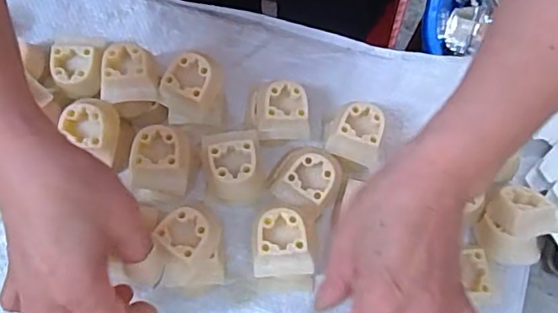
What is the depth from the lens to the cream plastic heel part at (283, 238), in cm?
34.7
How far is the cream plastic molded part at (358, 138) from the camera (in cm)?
39.2
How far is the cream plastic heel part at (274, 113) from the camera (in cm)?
39.5
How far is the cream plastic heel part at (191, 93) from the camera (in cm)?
38.9
